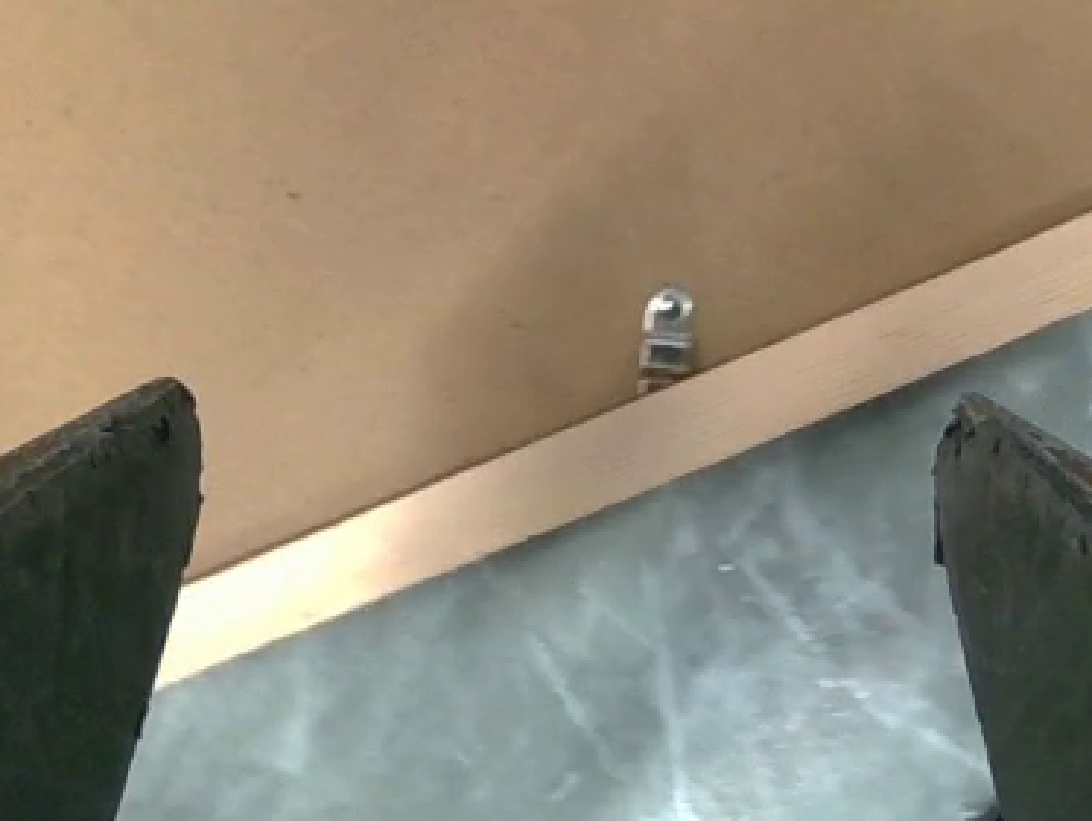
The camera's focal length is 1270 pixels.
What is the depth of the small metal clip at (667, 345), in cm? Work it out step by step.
Actual size ≈ 1.7 cm
Edges: (667, 287), (667, 384)
Apparent size = 384 - 287 = 97 px
Distance from the camera = focal length · actual size / apparent size = 1270 · 1.7 / 97 = 22.3 cm
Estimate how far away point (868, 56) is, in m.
0.222
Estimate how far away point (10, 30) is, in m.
0.230
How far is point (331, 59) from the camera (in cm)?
22.7
